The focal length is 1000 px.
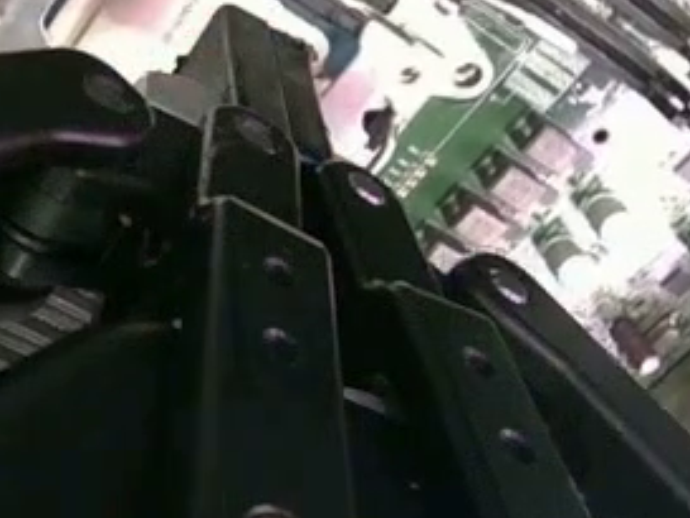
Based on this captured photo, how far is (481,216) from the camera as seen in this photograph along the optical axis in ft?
0.672

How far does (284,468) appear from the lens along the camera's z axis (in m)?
0.073

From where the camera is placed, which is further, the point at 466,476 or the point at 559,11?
the point at 559,11

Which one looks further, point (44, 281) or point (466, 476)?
point (44, 281)

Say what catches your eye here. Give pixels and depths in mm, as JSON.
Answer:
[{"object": "cpu", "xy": [160, 1], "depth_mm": 165}]

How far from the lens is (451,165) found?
0.205 m

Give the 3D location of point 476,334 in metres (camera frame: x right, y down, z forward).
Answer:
(0.012, 0.007, 0.103)

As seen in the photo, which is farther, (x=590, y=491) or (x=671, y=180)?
(x=671, y=180)

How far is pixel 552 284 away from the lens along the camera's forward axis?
0.223m

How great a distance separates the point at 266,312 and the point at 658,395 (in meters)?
0.181

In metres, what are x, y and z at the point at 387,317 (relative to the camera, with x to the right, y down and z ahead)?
(0.004, 0.006, 0.104)

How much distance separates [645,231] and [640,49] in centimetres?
4.4

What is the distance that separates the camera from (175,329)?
0.087 meters

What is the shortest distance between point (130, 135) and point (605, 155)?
0.127 metres

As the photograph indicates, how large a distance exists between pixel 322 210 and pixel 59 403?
0.054 m

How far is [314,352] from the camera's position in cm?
8.6

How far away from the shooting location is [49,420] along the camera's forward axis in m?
0.073

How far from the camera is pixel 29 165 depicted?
98 mm
